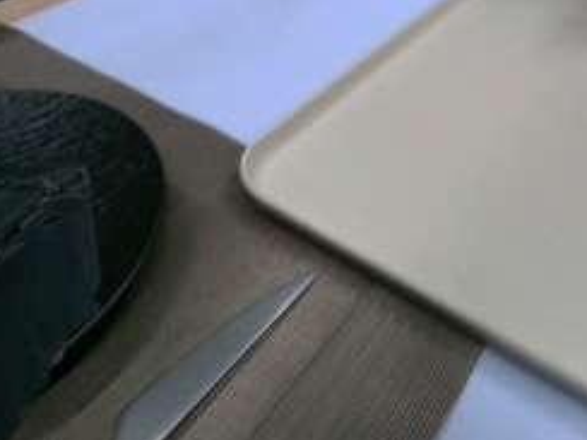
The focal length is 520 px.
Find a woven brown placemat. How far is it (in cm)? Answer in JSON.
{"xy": [342, 388], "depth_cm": 19.9}
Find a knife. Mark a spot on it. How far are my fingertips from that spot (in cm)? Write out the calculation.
Where the fingertips would meet: pixel (347, 203), depth ≈ 11.4 cm
Knife: pixel (169, 397), depth ≈ 19.7 cm
Forward = object depth − fingertip depth = 19.7 − 11.4 = 8.3 cm
Right of the fingertips ≈ -6.0 cm
Down from the fingertips ≈ 7.9 cm
Straight-line distance = √(forward² + right² + down²) = √(8.3² + (-6.0)² + 7.9²) = 12.9 cm
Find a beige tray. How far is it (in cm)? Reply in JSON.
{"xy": [451, 167], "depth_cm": 29.0}
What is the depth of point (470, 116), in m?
0.325
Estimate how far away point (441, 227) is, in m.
0.258
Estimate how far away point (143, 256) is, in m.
0.222
